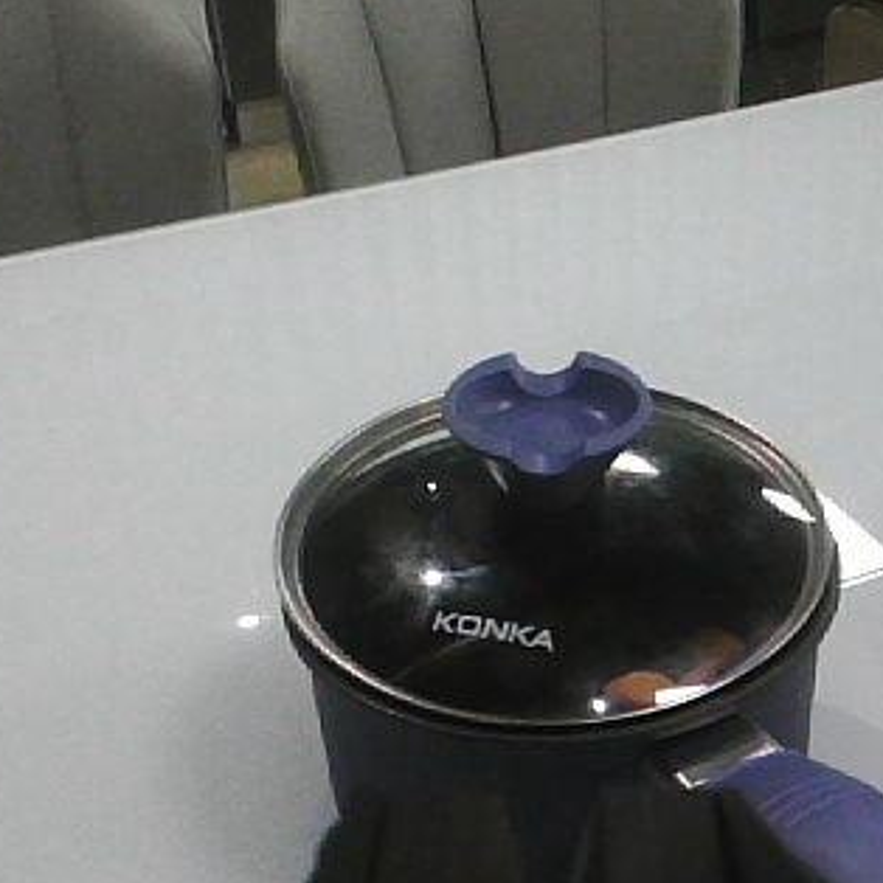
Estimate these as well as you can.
What's the camera depth reading for the lid in cm?
=> 40.0
How long would the lid be if I held it up to a ruler in cm?
=> 16.8
